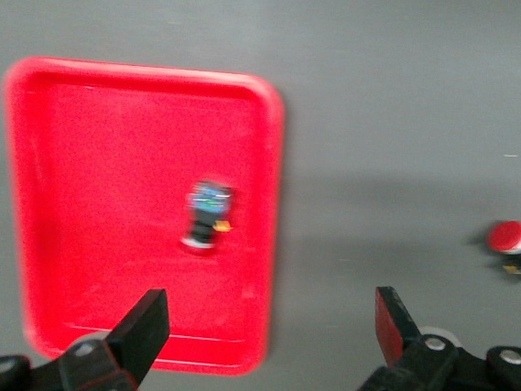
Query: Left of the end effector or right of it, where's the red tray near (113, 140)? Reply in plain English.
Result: With respect to the fingers, the red tray near (113, 140) is located on the left.
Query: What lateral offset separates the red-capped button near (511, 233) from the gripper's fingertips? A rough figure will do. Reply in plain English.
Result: To be in line with the red-capped button near (511, 233), the fingertips should slide 235 mm right.
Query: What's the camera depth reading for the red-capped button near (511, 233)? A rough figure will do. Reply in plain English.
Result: Relative to the camera, the red-capped button near (511, 233) sits at a depth of 367 mm.
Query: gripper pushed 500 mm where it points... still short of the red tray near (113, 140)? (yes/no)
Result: no
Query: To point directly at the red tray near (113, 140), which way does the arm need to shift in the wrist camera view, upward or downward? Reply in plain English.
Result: In the wrist camera image, pointing straight at the red tray near (113, 140) requires the gripper to move up.
